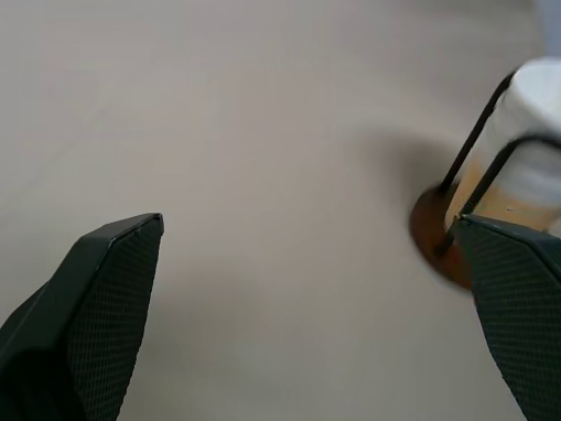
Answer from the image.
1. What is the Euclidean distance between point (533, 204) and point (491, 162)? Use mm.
34 mm
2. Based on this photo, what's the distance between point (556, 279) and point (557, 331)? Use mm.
8 mm
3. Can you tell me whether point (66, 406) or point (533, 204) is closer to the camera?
Point (66, 406)
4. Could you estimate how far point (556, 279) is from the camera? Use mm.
70 mm
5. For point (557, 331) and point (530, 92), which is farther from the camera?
Point (530, 92)
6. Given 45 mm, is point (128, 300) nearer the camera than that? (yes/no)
No
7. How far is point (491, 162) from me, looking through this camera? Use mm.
246 mm
